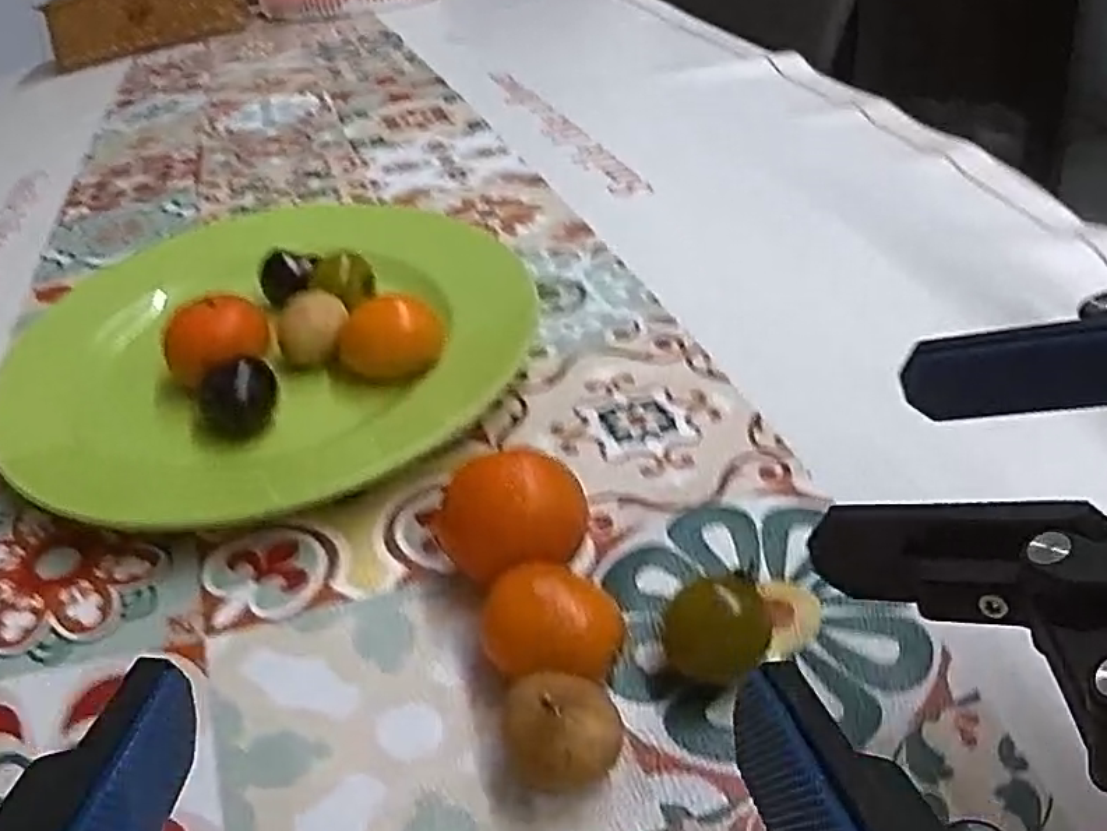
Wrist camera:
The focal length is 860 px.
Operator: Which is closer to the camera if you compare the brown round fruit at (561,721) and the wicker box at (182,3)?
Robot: the brown round fruit
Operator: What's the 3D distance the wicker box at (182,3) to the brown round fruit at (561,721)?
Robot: 101.3 cm
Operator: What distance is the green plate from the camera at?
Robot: 30.4 cm
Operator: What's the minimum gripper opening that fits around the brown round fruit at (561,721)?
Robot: 2.6 cm
